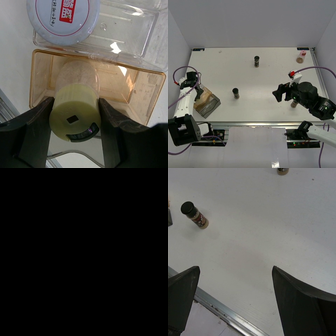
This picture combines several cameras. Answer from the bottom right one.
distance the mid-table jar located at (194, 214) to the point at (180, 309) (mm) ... 345
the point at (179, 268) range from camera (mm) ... 438
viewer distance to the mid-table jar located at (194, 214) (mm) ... 387
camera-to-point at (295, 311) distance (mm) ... 89
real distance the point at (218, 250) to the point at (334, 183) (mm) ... 418
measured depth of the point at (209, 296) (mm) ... 401
